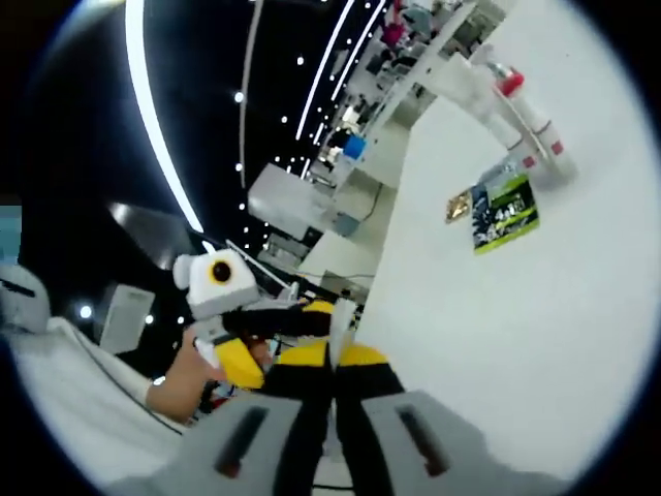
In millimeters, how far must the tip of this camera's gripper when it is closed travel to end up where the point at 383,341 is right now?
304

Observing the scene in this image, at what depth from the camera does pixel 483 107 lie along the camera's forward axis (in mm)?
157

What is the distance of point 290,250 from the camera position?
530.2cm

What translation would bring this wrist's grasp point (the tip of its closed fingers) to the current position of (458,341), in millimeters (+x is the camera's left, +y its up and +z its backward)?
(-149, -67, -94)

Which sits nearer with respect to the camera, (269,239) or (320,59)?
(320,59)

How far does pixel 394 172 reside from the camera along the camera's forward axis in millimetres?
2736

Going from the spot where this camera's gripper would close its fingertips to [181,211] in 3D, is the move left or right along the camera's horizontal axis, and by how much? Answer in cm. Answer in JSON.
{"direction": "left", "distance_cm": 203.7}

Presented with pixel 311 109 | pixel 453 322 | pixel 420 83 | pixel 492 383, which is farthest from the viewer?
pixel 311 109

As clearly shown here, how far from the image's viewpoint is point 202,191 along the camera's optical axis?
10.247 feet

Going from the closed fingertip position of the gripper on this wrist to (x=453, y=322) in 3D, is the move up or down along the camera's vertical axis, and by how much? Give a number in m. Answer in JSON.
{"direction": "down", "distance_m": 0.050}

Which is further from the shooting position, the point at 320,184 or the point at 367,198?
the point at 320,184

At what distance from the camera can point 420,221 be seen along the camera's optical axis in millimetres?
480

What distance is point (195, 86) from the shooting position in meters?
1.60

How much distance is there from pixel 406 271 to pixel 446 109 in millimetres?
616

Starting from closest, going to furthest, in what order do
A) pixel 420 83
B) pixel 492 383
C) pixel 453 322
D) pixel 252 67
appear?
pixel 492 383, pixel 453 322, pixel 420 83, pixel 252 67

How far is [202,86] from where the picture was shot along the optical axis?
5.591ft

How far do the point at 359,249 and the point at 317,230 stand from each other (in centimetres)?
235.0

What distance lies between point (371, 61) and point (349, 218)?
3724 mm

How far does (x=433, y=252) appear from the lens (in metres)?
0.38

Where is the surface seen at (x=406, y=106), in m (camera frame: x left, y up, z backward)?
(-1.220, 2.268, -2.866)

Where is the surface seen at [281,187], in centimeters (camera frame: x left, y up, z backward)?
(105.1, 120.7, -432.3)

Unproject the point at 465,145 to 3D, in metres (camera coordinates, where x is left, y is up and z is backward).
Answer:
(-0.314, 0.236, -0.399)

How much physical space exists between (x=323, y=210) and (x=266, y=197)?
3.950ft

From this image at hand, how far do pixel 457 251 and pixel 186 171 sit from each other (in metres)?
3.31

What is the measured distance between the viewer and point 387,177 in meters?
2.83

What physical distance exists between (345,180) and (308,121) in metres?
2.55

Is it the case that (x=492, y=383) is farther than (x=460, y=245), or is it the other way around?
(x=460, y=245)
